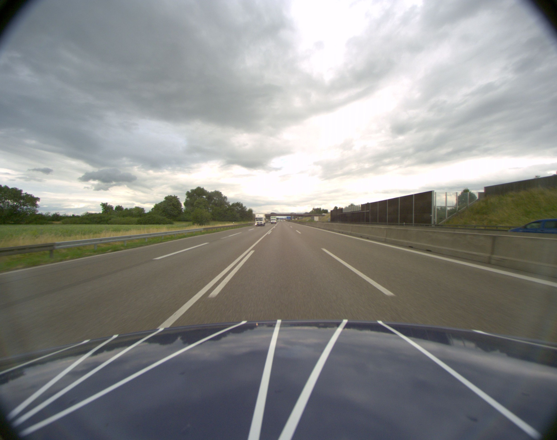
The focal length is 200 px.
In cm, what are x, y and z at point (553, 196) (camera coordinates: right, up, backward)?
(3618, 343, -2582)

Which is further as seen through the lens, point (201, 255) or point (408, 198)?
point (408, 198)

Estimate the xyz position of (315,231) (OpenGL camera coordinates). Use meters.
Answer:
(4.61, -1.20, -24.84)

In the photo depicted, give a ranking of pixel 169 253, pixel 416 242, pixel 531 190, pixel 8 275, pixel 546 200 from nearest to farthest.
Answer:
pixel 8 275
pixel 416 242
pixel 169 253
pixel 546 200
pixel 531 190

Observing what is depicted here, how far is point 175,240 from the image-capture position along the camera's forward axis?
17.1 meters

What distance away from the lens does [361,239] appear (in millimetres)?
15248

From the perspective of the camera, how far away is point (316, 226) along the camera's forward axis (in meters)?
36.6

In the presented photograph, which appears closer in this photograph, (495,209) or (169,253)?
(169,253)

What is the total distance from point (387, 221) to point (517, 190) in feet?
73.1

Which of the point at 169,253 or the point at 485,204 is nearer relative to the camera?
the point at 169,253

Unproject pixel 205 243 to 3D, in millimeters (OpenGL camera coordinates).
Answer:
(-5706, -1604, -15016)

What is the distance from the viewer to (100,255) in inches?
395

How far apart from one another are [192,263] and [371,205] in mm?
61149

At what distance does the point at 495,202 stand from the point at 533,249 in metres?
40.8

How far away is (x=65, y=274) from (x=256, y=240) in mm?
10929

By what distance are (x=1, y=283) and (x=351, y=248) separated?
42.9ft

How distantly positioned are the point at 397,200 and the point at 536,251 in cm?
4687

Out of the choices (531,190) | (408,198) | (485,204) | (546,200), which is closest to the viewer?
(546,200)

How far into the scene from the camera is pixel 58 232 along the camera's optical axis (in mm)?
30711

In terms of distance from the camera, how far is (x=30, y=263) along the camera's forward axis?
8.71m

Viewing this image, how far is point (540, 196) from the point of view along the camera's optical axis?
2723cm

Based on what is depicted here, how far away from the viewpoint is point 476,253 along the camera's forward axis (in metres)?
6.47

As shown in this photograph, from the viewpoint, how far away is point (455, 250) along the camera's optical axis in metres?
7.25
